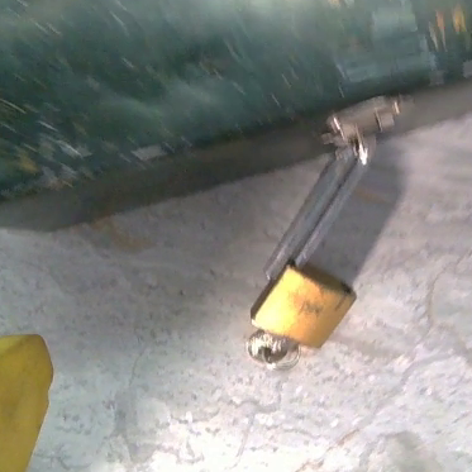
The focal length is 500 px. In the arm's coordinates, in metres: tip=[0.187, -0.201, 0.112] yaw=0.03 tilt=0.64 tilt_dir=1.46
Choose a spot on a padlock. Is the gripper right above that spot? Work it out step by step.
Padlock: pixel (301, 306)
Going straight down, the gripper lands at: (272, 316)
Gap right in the picture ≈ 0.010 m
Gap up in the picture ≈ 0.003 m
Picture right, in the arm's axes = (cos(yaw), sin(yaw)) = (cos(0.03), sin(0.03)) = (1.000, 0.030)
Picture up, in the arm's axes = (-sin(yaw), cos(yaw)) = (-0.030, 1.000)
Move = gap right · picture right + gap up · picture up = 0.010 · (1.000, 0.030) + 0.003 · (-0.030, 1.000) = (0.010, 0.003) m
Goal = tip + move = (0.187, -0.201) + (0.010, 0.003) = (0.197, -0.198) m
Length of the move = √(0.010² + 0.003²) = 0.010 m
Lined up (within 0.02 m)? 0.010 < 0.02, so yes
